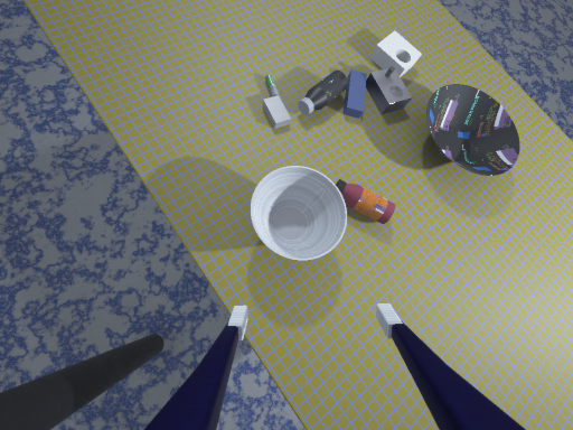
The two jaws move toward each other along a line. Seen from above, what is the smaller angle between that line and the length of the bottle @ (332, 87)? about 45°
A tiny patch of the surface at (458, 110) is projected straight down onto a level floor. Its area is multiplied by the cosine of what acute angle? about 43°
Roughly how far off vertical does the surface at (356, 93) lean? about 90°
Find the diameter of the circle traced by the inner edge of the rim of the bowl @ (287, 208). about 14.2cm
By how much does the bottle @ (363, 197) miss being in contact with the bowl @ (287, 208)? about 3.9cm
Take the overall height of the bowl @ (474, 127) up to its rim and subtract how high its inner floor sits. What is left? about 5.7cm
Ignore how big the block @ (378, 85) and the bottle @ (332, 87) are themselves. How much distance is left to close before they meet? about 6.3cm
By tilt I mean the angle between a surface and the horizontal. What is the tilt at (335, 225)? about 63°
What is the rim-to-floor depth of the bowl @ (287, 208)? about 7.1cm
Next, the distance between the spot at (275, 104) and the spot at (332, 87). about 11.7cm
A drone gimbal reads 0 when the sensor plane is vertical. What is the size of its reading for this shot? about 69°
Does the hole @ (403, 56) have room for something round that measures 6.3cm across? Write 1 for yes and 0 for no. 0
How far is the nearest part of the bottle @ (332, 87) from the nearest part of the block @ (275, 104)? about 2.7cm
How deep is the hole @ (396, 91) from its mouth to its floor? about 0.6cm
